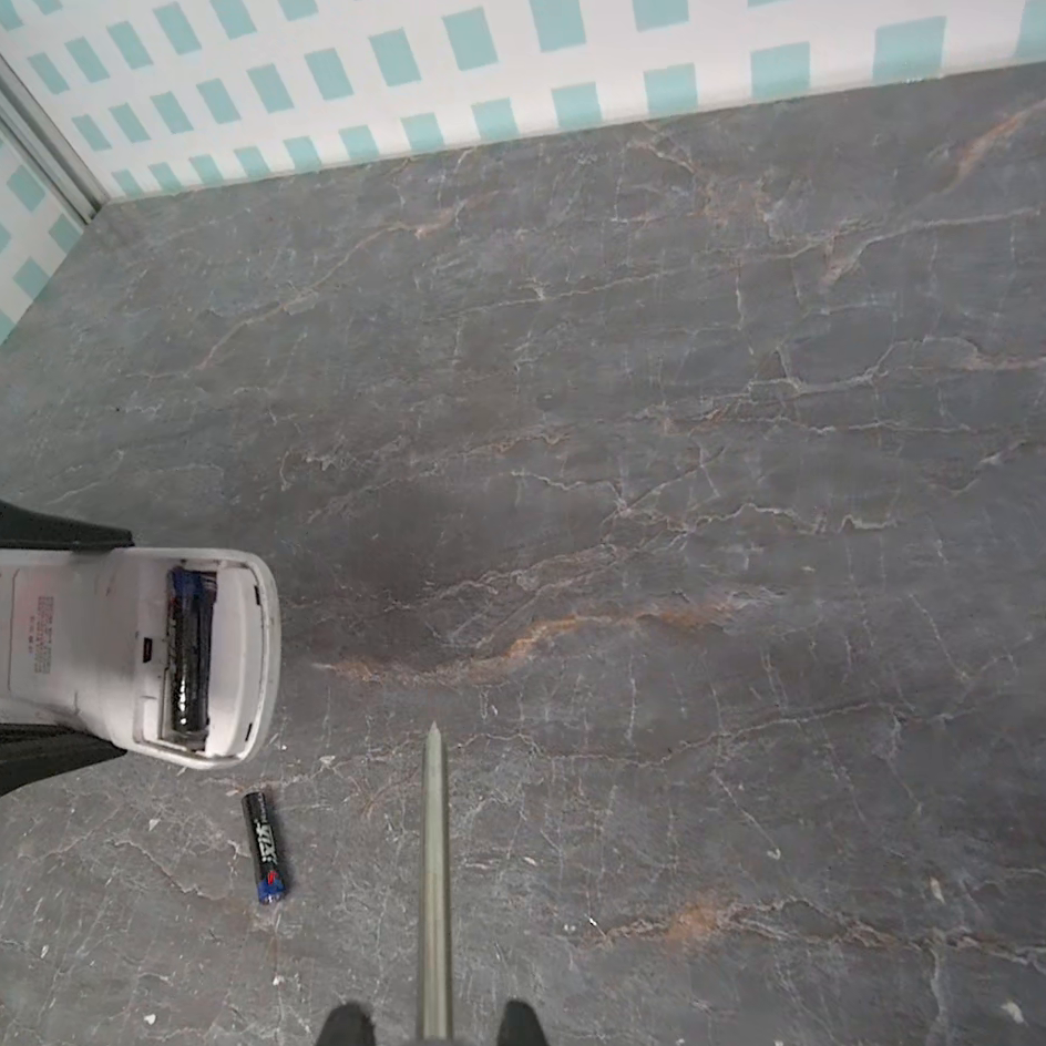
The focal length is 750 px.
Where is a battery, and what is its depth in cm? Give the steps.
Position in the image: (273, 886)
Opposite edges: (257, 791), (274, 899)
Apparent size = √((274 - 257)² + (899 - 791)²) = 109 px
True size ≈ 4.1 cm
Depth = focal length × true size / apparent size = 750 × 4.1 / 109 = 28.2 cm
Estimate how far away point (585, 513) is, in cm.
31.2
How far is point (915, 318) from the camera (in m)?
0.29
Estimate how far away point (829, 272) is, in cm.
31.5
